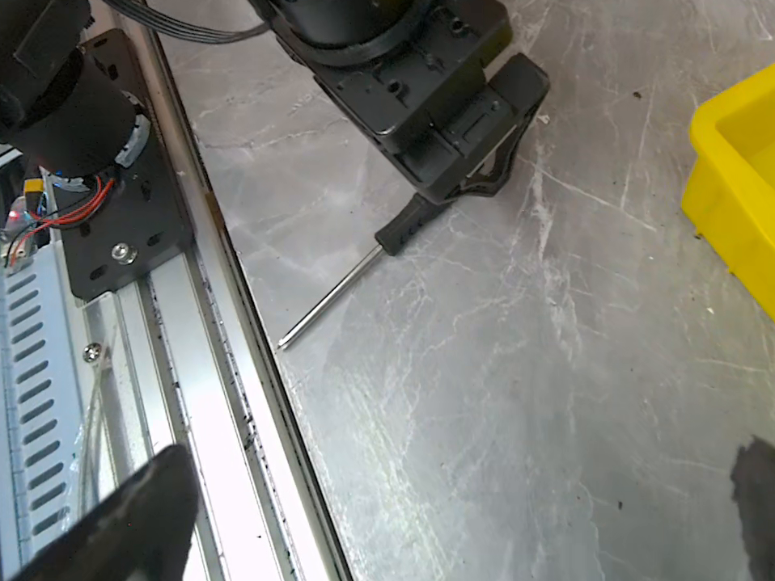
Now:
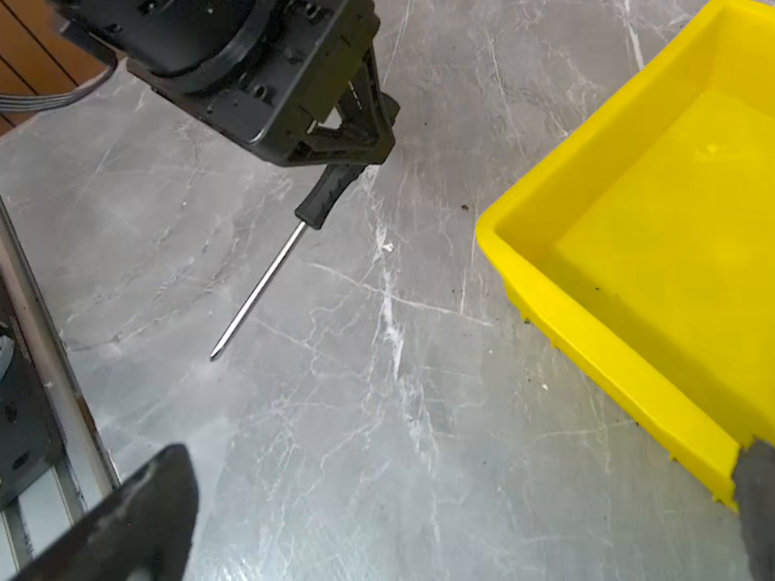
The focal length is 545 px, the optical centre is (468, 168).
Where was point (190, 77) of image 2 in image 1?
moved
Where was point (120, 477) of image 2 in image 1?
[248, 279]
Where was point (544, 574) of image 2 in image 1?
[686, 500]
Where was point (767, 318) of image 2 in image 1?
out of view
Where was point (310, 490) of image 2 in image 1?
[439, 345]
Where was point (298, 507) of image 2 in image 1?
[426, 358]
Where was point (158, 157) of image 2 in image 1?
out of view
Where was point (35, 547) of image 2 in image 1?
[165, 322]
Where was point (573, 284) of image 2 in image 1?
hidden
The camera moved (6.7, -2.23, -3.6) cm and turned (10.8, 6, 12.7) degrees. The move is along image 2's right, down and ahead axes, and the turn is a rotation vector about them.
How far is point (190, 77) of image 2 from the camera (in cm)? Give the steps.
Match in image 1: it moved, so can't triangulate
Estimated depth ≈ 18.3 cm
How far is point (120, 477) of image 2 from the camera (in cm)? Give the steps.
Match in image 1: (248, 279)
Lens distortion: small, but non-square pixels can throw off triangulation
Estimated depth ≈ 31.1 cm
